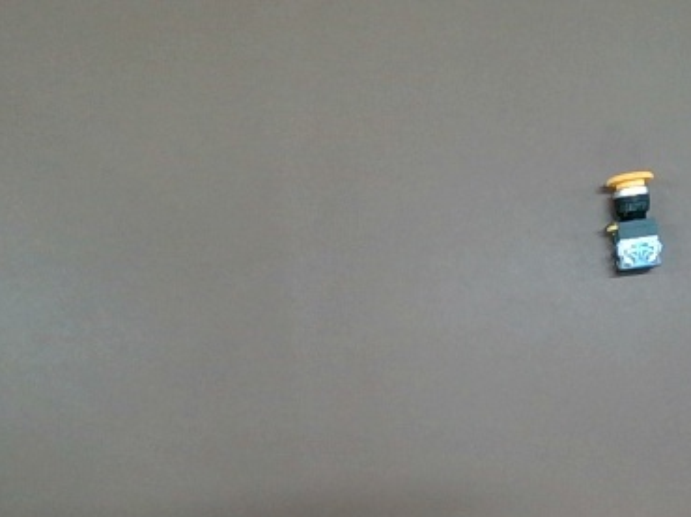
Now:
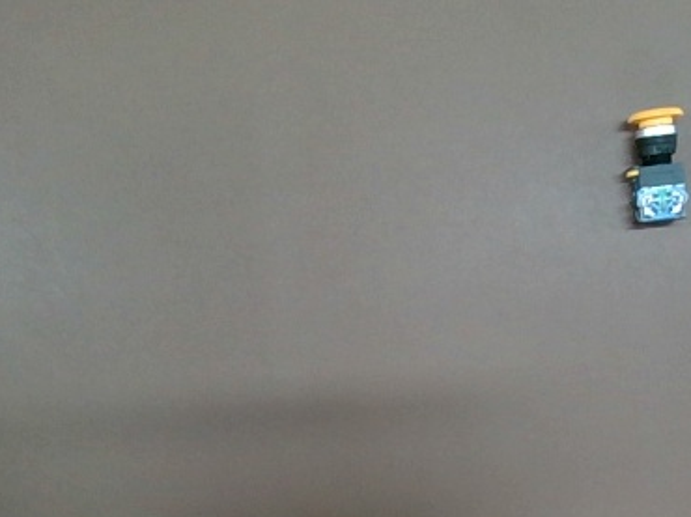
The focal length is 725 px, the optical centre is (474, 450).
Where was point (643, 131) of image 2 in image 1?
[619, 192]
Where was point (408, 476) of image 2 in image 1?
[418, 505]
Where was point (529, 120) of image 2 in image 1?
[520, 186]
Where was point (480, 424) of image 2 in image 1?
[484, 455]
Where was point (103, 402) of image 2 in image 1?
[139, 443]
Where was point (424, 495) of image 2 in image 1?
out of view
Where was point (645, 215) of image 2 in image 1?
[625, 264]
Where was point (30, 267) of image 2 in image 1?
[78, 323]
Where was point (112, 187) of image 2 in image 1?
[154, 251]
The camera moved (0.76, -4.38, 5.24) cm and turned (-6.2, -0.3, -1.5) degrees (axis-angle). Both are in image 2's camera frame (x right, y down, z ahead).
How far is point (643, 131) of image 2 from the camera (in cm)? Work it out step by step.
Same point in image 1: (619, 192)
Lens distortion: small
With the camera's turn undone = (619, 192) rotated by (6.2, 0.3, 1.5) degrees = (638, 104)
Disparity in y = 104 − 131 = -27 px
Pixels from centre = 104 − 450 = -346 px
Depth = (focal length × move down − pixels from centre × move ahead) ÷ disparity = (725 × (-4.38) − (-346) × 5.24) ÷ (-27) = (-3175.5 − (-1813.04)) ÷ (-27) = -1362.46 ÷ (-27) = 50.5 cm
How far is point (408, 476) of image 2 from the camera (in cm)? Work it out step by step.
Same point in image 1: (418, 505)
Lens distortion: small
With the camera's turn undone = (418, 505) rotated by (6.2, 0.3, 1.5) degrees = (422, 425)
Disparity in y = 425 − 476 = -51 px
Pixels from centre = 425 − 450 = -25 px
Depth = (focal length × move down − pixels from centre × move ahead) ÷ disparity = (725 × (-4.38) − (-25) × 5.24) ÷ (-51) = (-3175.5 − (-131)) ÷ (-51) = -3044.5 ÷ (-51) = 59.7 cm
